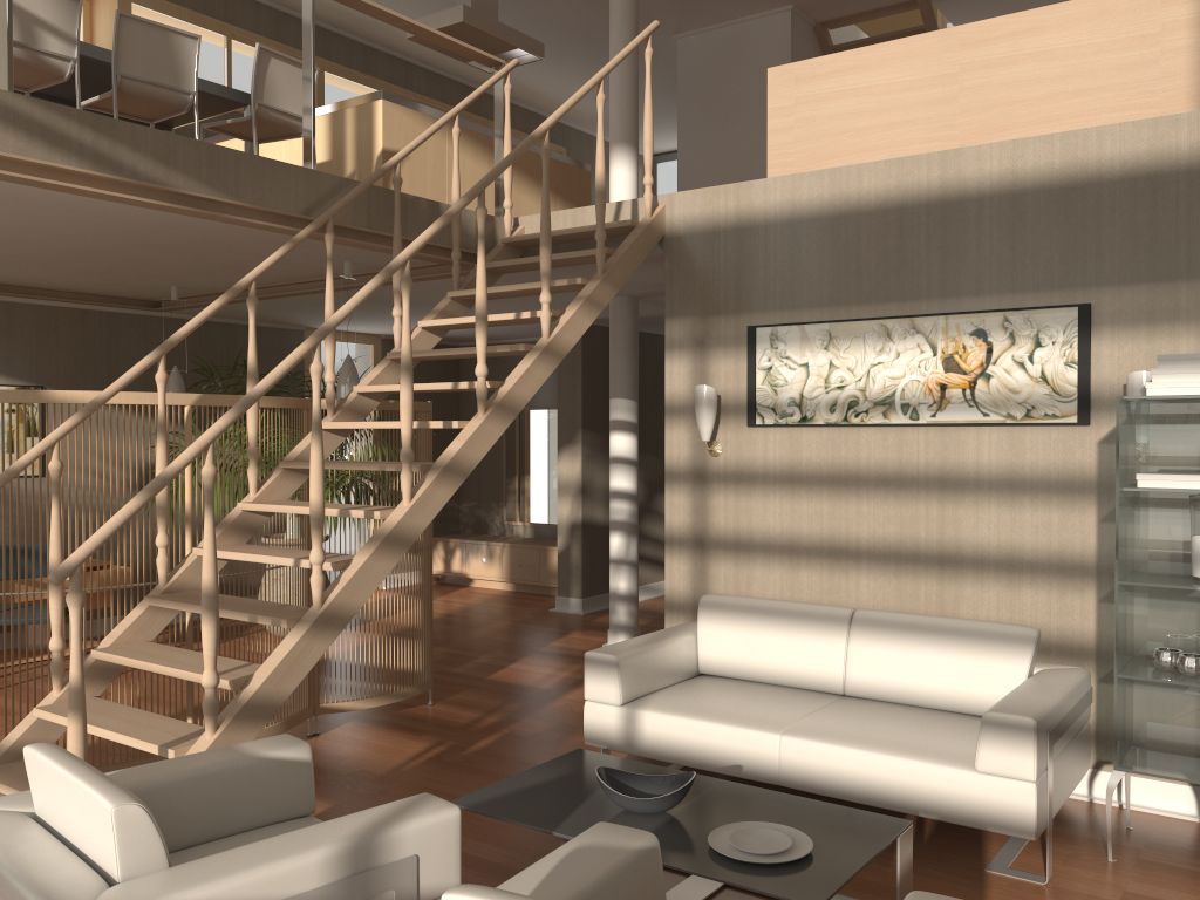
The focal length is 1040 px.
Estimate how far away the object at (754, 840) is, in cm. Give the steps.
Endpoints: (708, 842), (813, 842)
Actual size ≈ 29.7 cm
Size in pixels = 813 - 708 = 105 px
Distance from the camera = focal length × actual size / size in pixels = 1040 × 29.7 / 105 = 294.2 cm
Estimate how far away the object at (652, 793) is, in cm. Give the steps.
Endpoints: (595, 772), (694, 778)
Actual size ≈ 30.8 cm
Size in pixels = √((694 - 595)² + (778 - 772)²) = 99 px
Distance from the camera = focal length × actual size / size in pixels = 1040 × 30.8 / 99 = 323.6 cm
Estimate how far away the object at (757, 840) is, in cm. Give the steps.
Endpoints: (729, 838), (792, 844)
Actual size ≈ 17.8 cm
Size in pixels = √((792 - 729)² + (844 - 838)²) = 63 px
Distance from the camera = focal length × actual size / size in pixels = 1040 × 17.8 / 63 = 293.8 cm
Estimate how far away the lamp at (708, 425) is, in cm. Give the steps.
Endpoints: (705, 384), (710, 455)
Actual size ≈ 35.2 cm
Size in pixels = √((710 - 705)² + (455 - 384)²) = 71 px
Distance from the camera = focal length × actual size / size in pixels = 1040 × 35.2 / 71 = 515.6 cm
